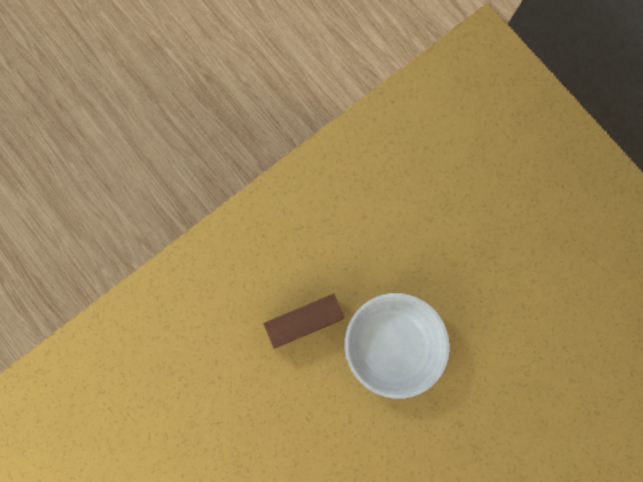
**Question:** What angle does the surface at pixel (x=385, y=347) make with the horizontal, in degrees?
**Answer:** ~0°

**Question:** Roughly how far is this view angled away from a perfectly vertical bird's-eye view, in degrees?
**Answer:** ~11°

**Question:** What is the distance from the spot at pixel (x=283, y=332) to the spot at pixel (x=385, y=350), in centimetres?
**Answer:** ~11 cm

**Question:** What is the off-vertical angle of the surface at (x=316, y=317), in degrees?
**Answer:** ~90°

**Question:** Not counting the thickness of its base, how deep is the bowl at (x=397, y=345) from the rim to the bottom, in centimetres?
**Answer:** ~3 cm

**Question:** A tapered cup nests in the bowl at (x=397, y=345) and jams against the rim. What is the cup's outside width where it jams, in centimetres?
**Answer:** ~9 cm

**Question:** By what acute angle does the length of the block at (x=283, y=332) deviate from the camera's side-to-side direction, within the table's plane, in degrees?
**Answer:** ~23°

